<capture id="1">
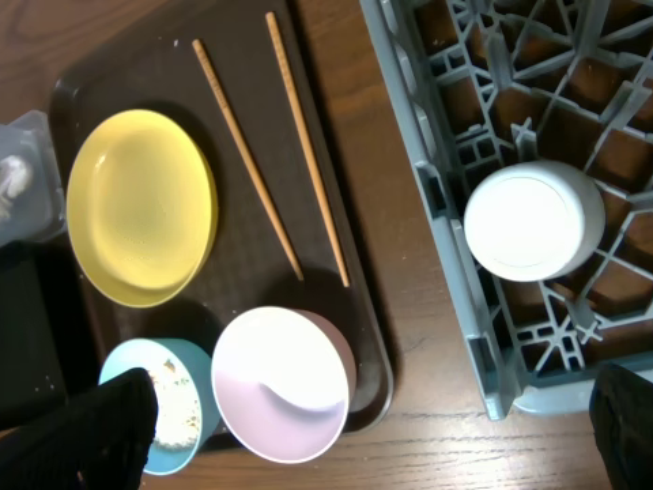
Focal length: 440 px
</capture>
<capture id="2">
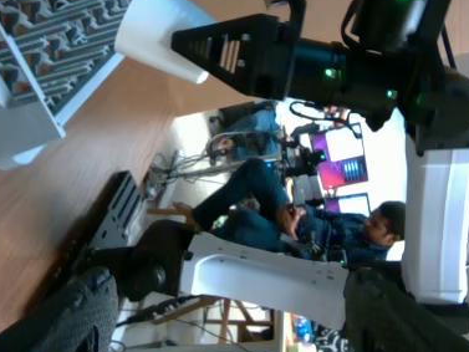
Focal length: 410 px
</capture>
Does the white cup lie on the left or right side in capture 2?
left
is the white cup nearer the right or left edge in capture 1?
right
